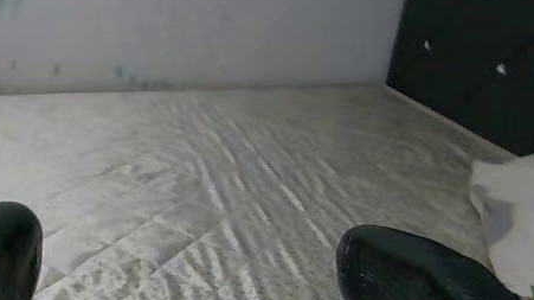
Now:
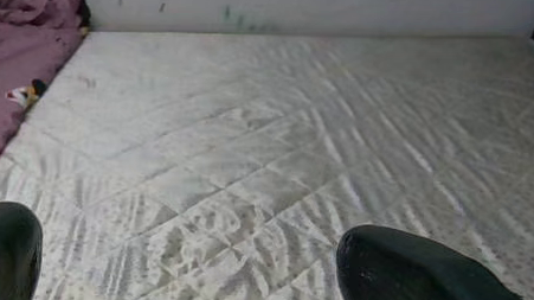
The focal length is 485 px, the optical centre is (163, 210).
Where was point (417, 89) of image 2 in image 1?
[292, 134]
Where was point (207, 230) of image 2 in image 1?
[94, 288]
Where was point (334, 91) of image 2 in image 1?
[219, 141]
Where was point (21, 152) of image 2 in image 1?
out of view
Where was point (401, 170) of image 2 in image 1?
[277, 211]
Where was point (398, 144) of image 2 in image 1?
[275, 187]
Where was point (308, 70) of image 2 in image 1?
[195, 122]
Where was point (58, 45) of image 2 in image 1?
out of view
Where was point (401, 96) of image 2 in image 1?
[279, 142]
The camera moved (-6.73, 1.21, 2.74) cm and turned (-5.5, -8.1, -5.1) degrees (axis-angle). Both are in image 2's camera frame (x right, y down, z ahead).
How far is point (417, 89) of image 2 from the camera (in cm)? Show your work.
Same point in image 1: (292, 134)
Lens distortion: small
Without the rotation = (292, 134) rotated by (5.5, 8.1, 5.1) degrees = (381, 96)
Shift in x = 381 − 417 = -36 px
Pixels from centre = 381 − 163 = 218 px
Depth = (focal length × move right − pixels from centre × move ahead) / shift = (485 × (-6.73) − 218 × 2.74) / (-36) = (-3264.05 − 597.32) / (-36) = -3861.37 / (-36) = 107.3 cm
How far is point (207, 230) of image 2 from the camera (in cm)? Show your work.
Same point in image 1: (94, 288)
Lens distortion: small
Without the rotation = (94, 288) rotated by (5.5, 8.1, 5.1) degrees = (159, 237)
Shift in x = 159 − 207 = -48 px
Pixels from centre = 159 − 163 = -4 px
Depth = (focal length × move right − pixels from centre × move ahead) / shift = (485 × (-6.73) − (-4) × 2.74) / (-48) = (-3264.05 − (-10.96)) / (-48) = -3253.09 / (-48) = 67.8 cm
